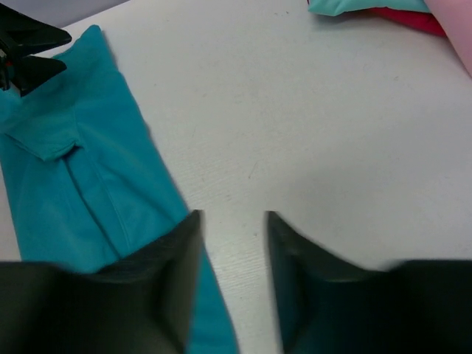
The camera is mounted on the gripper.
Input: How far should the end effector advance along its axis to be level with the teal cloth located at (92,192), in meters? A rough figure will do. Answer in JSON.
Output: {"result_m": 0.14}
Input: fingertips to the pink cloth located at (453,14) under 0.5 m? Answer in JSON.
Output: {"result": true}
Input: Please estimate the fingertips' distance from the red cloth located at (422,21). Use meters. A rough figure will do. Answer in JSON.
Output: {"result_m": 0.37}
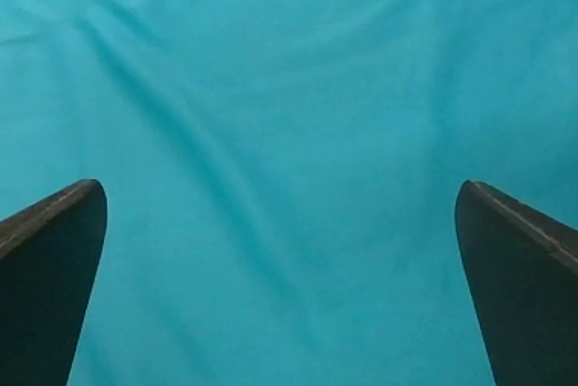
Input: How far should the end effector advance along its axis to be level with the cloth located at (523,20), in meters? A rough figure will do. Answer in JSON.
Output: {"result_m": 0.18}
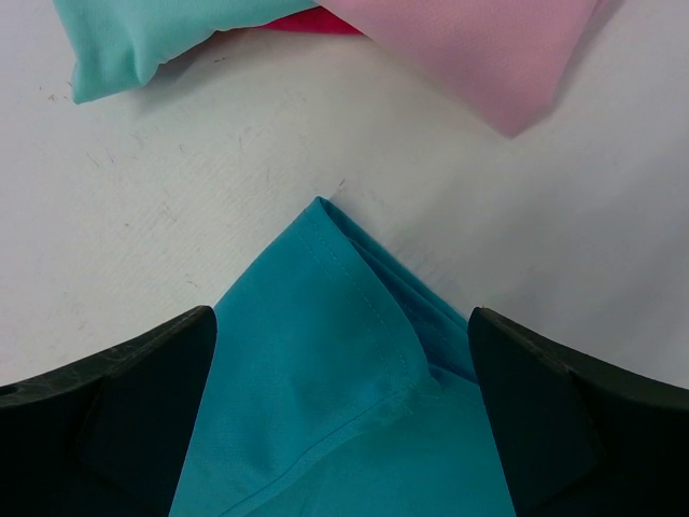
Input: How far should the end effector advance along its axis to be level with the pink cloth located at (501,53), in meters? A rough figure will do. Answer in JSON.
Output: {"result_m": 0.08}
